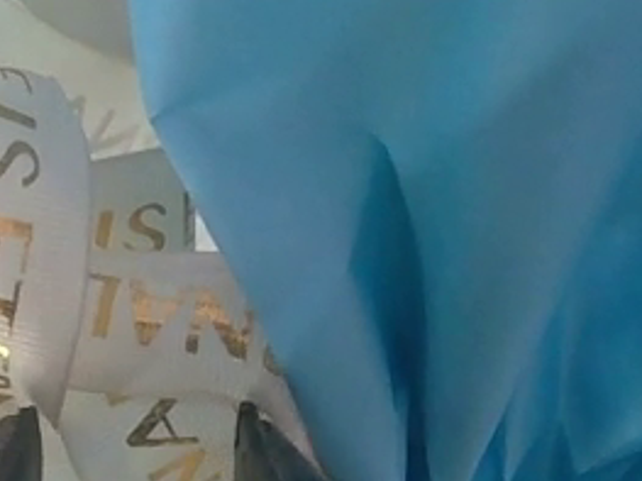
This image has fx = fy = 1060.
### Q: distance between pixel (238, 235) and pixel (289, 42) in mm? Digits only.
24

### Guess how far pixel (491, 313) is from the lens. Measure in mm. Digits only.
139

### What is the depth value of pixel (238, 235) in mm? Digits only.
133

### How much is the distance from pixel (408, 382) to pixel (54, 6) in mm? Digits only.
105

### Of pixel (438, 365) and pixel (54, 6), is the latter farther from the camera? Answer yes or no.
yes

### Pixel (289, 42) is less than 53 mm from camera, true? Answer yes or no.
no

### What's the distance to pixel (408, 382) from the camera position in mm? Digits only.
141

